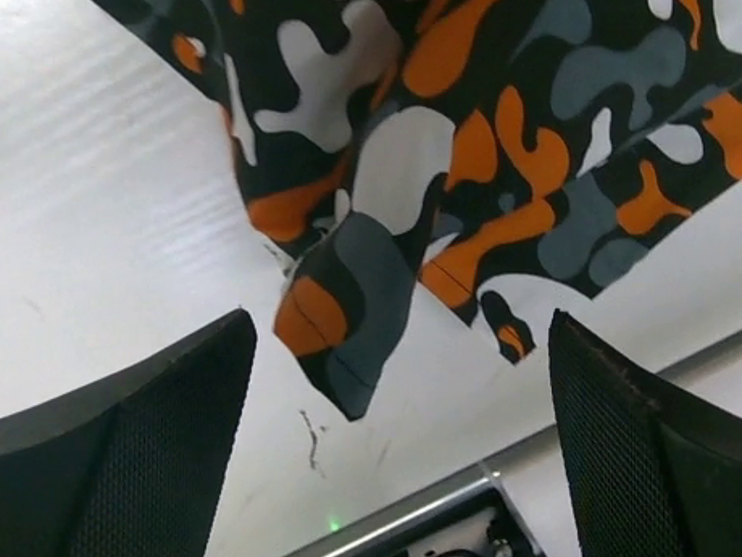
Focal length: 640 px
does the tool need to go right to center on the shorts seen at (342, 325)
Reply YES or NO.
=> NO
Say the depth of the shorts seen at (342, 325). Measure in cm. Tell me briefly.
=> Approximately 14.9 cm.
